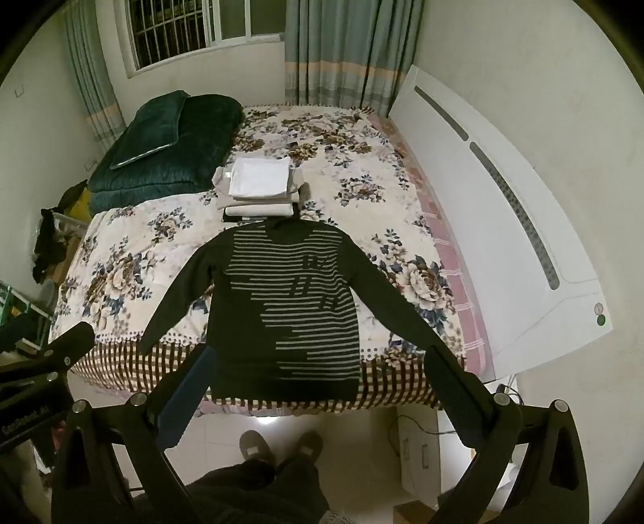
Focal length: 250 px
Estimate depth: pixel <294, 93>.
Maybe 56.2 in.
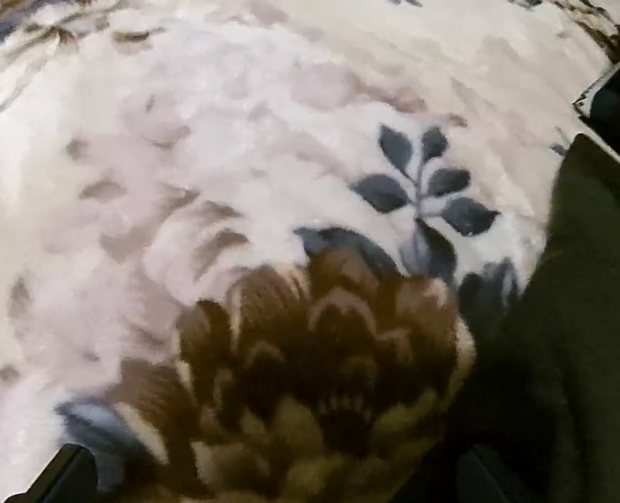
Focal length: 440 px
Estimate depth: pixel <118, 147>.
Maybe 6.7 in.
